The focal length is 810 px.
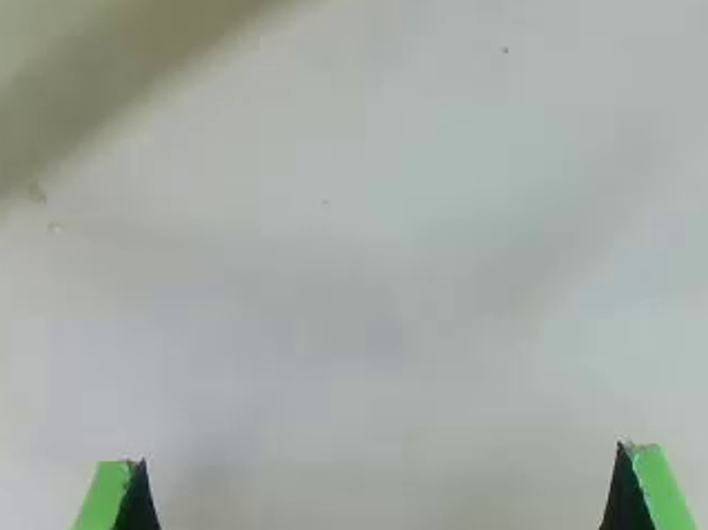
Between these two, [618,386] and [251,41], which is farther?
[251,41]

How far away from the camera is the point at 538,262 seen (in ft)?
0.76

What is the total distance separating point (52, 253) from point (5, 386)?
4.8 cm

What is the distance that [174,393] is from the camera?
245 mm

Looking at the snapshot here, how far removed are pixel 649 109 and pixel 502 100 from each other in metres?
0.04

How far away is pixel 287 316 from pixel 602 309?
0.308ft

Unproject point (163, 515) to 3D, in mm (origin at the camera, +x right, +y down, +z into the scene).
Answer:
(-61, 79, 242)

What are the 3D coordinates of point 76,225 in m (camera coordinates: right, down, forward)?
(-0.091, -0.013, 0.254)

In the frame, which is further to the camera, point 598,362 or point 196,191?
point 196,191

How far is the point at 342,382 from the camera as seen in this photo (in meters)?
0.24

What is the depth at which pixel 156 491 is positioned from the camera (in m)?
0.24

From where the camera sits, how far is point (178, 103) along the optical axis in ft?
0.83

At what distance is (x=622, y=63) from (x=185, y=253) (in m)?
0.15

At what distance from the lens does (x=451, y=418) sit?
0.23 metres

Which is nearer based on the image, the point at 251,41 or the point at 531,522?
the point at 531,522

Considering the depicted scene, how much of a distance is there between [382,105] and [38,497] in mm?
171

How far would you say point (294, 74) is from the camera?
24.7 centimetres

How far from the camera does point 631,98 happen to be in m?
0.23

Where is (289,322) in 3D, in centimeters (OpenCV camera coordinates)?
(-1.9, 1.7, 24.1)

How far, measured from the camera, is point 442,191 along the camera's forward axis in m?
0.24
